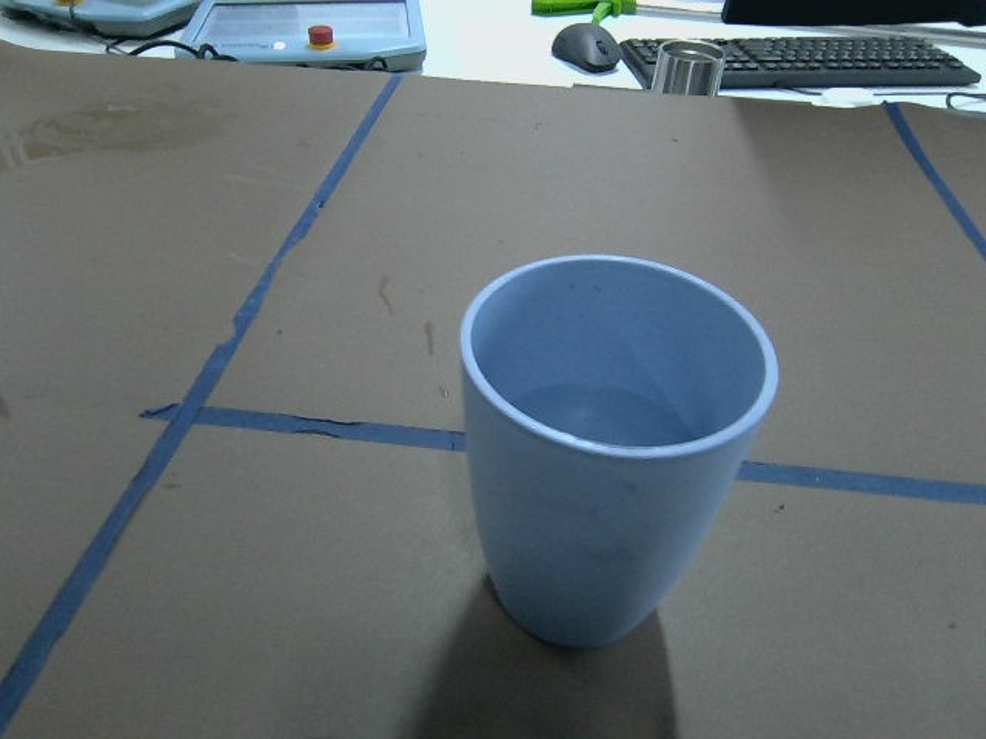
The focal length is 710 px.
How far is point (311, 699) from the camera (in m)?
0.213
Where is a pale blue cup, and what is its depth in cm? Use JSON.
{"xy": [621, 381], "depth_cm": 22.6}
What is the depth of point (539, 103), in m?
0.566
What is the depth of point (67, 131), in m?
0.500
